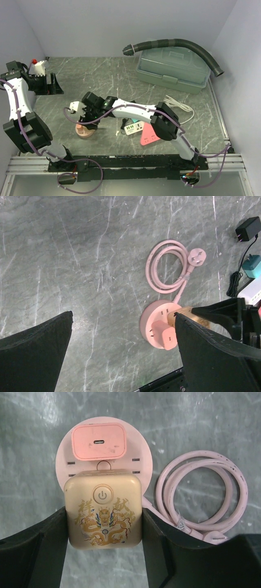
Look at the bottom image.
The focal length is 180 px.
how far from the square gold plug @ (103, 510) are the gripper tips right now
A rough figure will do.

1 in.

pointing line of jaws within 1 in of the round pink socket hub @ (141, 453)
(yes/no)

No.

